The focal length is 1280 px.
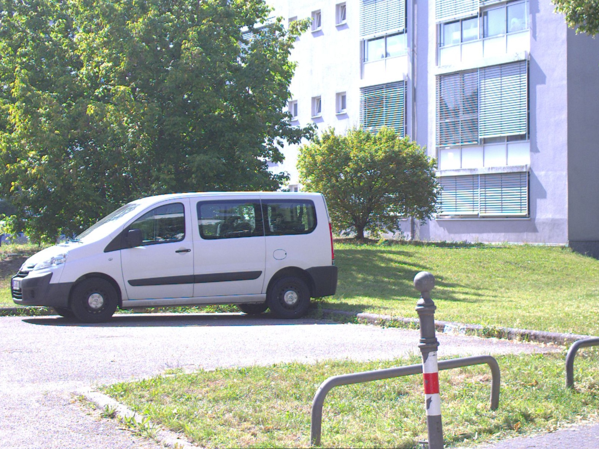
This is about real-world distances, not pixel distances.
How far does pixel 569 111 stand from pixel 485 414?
2661 centimetres

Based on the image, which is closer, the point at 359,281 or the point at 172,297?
the point at 172,297

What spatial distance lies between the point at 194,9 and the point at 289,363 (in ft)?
60.8

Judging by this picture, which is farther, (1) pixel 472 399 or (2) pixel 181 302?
(2) pixel 181 302

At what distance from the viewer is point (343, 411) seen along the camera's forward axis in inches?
339

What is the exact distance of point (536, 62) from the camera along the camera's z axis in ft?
116

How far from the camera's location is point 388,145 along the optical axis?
34.9 meters

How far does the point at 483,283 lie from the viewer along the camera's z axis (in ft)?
83.6

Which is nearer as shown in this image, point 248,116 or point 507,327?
point 507,327

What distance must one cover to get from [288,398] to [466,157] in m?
29.7

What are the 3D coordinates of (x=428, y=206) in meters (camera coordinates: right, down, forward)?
(3.62, -0.49, 35.98)

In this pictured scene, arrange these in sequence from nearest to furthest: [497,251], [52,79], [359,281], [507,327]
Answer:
[507,327], [359,281], [52,79], [497,251]

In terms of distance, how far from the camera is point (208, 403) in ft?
30.2

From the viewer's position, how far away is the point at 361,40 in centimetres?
4364

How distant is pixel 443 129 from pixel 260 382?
30.2 m

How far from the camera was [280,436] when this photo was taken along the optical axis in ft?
26.5

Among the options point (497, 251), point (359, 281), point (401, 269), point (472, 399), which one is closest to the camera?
point (472, 399)

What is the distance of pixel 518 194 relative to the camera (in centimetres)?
3612

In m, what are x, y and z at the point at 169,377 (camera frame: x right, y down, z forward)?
(-1.10, 1.29, 10.89)

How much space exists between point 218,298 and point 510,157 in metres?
19.4

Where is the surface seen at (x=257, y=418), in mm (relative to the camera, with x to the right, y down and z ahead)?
(-279, 1265, 8429)

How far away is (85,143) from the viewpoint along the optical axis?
29082 mm

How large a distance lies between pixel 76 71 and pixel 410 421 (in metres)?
20.3
